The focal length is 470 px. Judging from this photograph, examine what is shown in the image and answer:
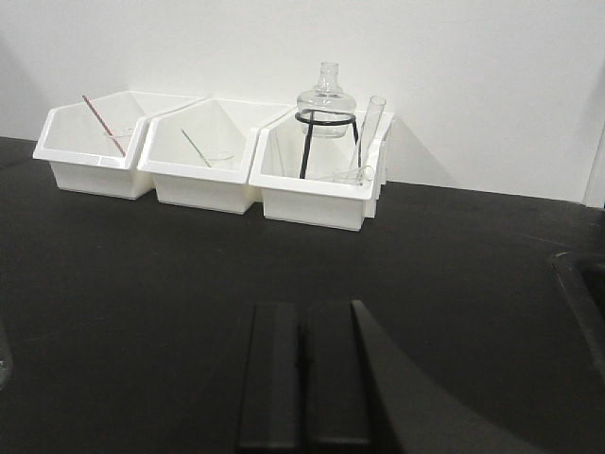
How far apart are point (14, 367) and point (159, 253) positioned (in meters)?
0.186

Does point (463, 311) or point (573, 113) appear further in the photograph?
point (573, 113)

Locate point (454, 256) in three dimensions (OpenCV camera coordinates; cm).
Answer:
(17.1, 4.9, 52.0)

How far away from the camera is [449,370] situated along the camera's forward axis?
14.07 inches

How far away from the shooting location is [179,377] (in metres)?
0.341

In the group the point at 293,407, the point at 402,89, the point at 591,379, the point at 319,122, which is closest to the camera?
the point at 293,407

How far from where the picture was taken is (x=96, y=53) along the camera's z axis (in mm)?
801

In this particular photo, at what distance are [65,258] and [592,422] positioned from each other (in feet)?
1.611

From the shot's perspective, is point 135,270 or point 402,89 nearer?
point 135,270

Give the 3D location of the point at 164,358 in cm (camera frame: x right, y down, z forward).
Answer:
(-10.6, 11.2, 35.9)

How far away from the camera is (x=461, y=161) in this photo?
2.314ft

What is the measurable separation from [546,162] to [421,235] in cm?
25.4

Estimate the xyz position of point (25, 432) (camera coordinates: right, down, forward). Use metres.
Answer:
(-0.174, 0.139, 0.295)

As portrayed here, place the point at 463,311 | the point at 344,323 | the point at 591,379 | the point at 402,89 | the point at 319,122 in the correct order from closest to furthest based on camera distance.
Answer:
1. the point at 344,323
2. the point at 591,379
3. the point at 463,311
4. the point at 319,122
5. the point at 402,89

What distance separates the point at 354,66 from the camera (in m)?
0.694

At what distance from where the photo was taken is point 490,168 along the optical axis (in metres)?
0.698

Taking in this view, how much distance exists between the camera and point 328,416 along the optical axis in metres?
0.073

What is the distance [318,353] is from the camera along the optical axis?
92 mm

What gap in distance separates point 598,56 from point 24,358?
0.721 meters

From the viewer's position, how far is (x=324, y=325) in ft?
0.332

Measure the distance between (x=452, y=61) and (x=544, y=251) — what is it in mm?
291

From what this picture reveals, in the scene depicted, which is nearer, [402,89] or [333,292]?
[333,292]

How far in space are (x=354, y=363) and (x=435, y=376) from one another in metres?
0.293
